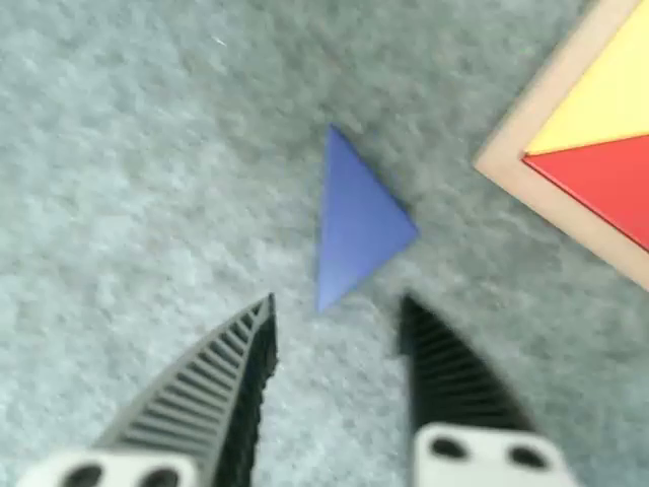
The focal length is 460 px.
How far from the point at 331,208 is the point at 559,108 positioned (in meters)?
0.077

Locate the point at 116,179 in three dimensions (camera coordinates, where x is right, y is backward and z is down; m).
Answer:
(-0.070, -0.163, -0.021)

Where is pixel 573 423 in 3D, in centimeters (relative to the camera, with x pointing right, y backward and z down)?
(10.2, -18.2, 7.3)

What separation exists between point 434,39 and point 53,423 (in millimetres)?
208

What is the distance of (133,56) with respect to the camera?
152 mm

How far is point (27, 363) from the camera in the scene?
0.603 feet

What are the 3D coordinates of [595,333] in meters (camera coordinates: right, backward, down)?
(0.103, -0.170, 0.035)

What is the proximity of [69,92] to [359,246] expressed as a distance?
11.1cm

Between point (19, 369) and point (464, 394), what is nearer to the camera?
point (464, 394)

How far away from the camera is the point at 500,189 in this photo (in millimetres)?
156

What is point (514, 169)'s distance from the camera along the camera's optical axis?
14.9cm

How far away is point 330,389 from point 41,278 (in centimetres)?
11.8

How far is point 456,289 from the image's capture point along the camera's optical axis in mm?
167

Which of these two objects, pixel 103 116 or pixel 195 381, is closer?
pixel 195 381

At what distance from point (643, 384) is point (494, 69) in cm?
13.1

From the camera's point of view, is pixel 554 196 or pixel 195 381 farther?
pixel 554 196

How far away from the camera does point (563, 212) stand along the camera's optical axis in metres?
0.151

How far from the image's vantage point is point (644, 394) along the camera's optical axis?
176 millimetres

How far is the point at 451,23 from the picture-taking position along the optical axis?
145mm

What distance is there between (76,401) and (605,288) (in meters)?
0.207

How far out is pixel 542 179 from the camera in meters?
0.149
